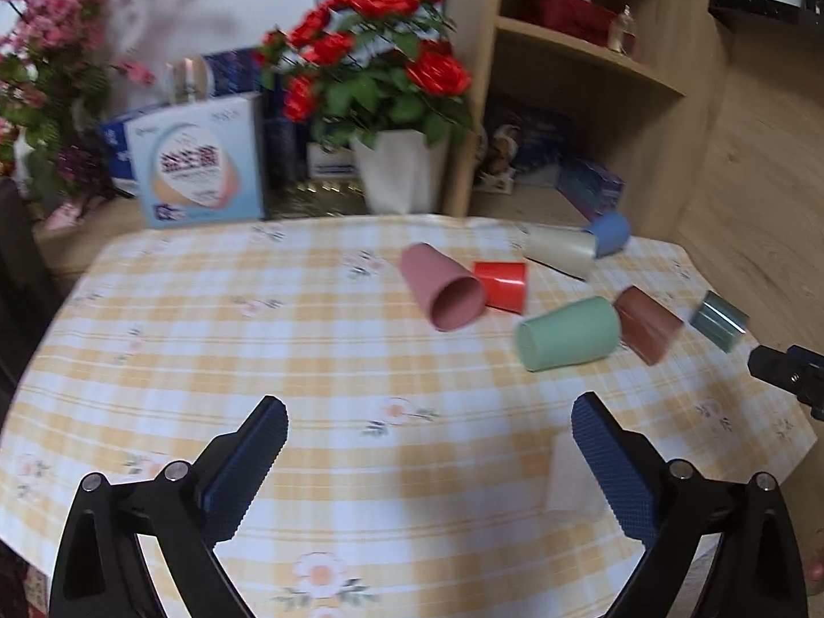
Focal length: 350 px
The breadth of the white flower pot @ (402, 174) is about 13.7 centimeters.
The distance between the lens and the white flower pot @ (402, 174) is 52.6 centimeters.
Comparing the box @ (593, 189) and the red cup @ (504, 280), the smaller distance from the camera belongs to the red cup.
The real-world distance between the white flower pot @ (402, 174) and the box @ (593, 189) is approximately 46.7 centimeters.
